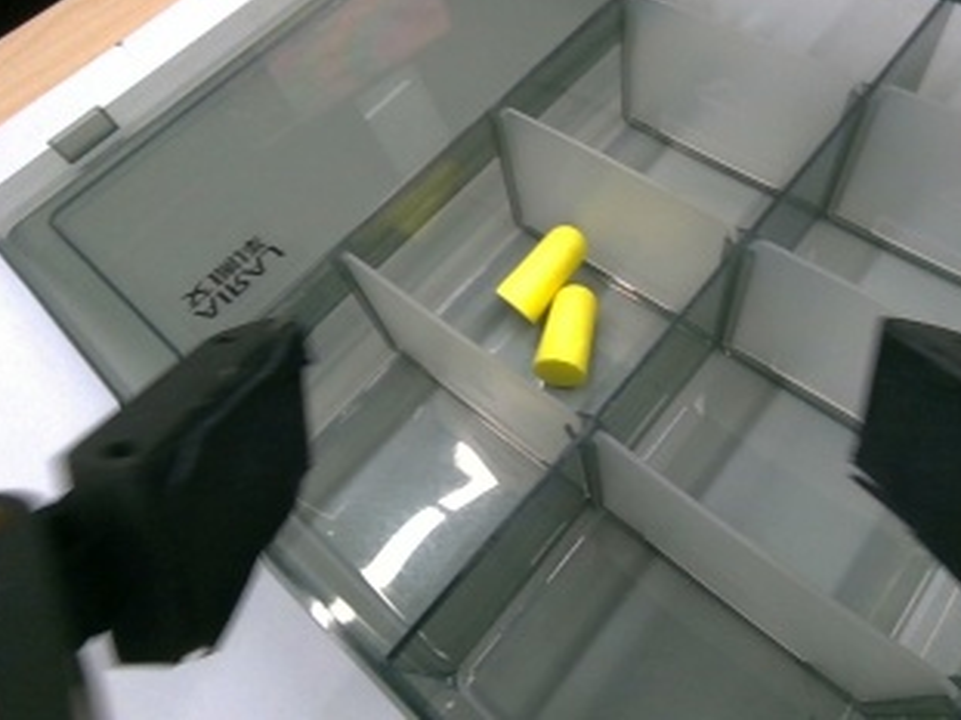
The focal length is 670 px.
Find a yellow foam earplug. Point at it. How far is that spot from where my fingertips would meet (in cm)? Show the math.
Where the fingertips would meet: pixel (597, 361), depth: about 11.2 cm
Yellow foam earplug: pixel (529, 285), depth: about 15.9 cm
Forward = object depth - fingertip depth = 15.9 - 11.2 = 4.7 cm
Right of the fingertips: about -1.2 cm
Down from the fingertips: about -1.7 cm
Total distance = sqrt(forward^2 + right^2 + down^2) = sqrt(4.7^2 + (-1.2)^2 + (-1.7)^2) = 5.1 cm
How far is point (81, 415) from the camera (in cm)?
17.7
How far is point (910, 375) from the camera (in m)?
0.084
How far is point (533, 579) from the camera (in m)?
0.140
